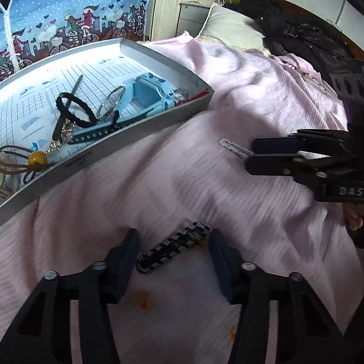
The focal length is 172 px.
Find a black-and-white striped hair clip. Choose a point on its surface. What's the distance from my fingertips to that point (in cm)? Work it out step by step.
Where the fingertips would meet: at (172, 233), depth ≈ 13.1 cm
Black-and-white striped hair clip: at (172, 249), depth ≈ 11.0 cm
Forward = object depth - fingertip depth = 11.0 - 13.1 = -2.1 cm
Right of the fingertips ≈ 0.0 cm
Down from the fingertips ≈ 0.6 cm
Total distance = √(forward² + right² + down²) = √((-2.1)² + 0.0² + 0.6²) = 2.2 cm
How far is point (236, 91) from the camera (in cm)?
21.5
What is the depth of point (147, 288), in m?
0.094
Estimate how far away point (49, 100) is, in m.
0.161
